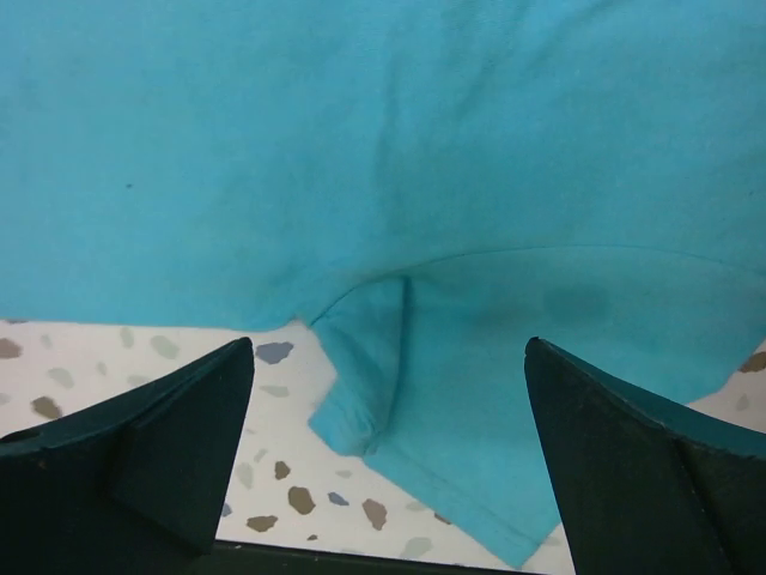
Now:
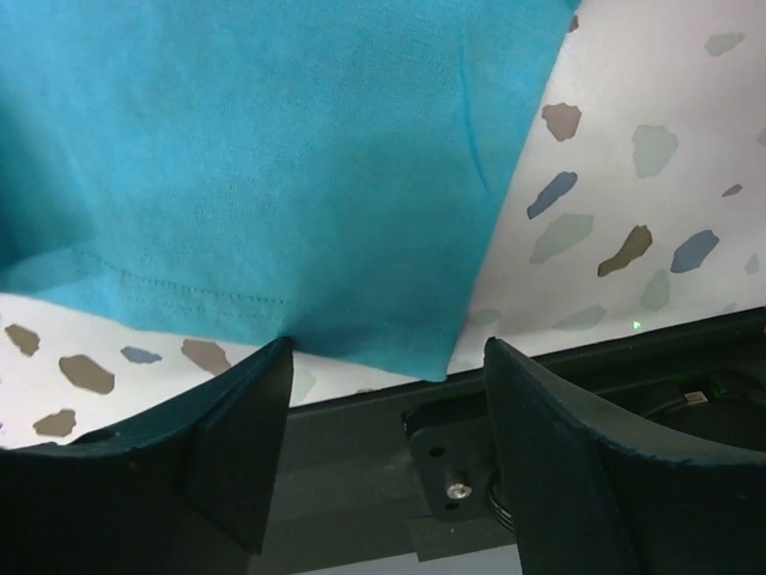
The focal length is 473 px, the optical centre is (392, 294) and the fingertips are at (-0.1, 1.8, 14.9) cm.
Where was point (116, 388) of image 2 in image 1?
[311, 513]
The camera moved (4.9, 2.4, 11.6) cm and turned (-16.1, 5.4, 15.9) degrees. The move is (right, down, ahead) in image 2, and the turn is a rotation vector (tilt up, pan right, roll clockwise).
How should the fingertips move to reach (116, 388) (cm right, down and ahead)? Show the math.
Same point in image 1: (311, 513)
Lens distortion: small
With the camera's turn undone = (311, 513) rotated by (16.1, -5.4, -15.9) degrees = (315, 388)
Parallax in x = 315 - 116 = 199 px
Pixels from centre = 315 - 392 = -77 px
Depth = (focal length · move right - pixels from centre · move ahead) / parallax = (473 · 4.9 - (-77) · 11.6) / 199 = (2317.7 - (-893.2)) / 199 = 3210.9 / 199 = 16.1 cm
Right of the camera = (x - centre x) · depth / focal length = (116 - 392) · 16.1 / 473 = -9.4 cm
Down from the camera = (y - centre y) · depth / focal length = (388 - 294) · 16.1 / 473 = 3.2 cm
From the fingertips = (right, down, depth) - fingertips = (-9.4, 3.2, 16.1) - (-0.1, 1.8, 14.9) = (-9.3, 1.4, 1.2) cm
Would closing now pinch that exact spot? no
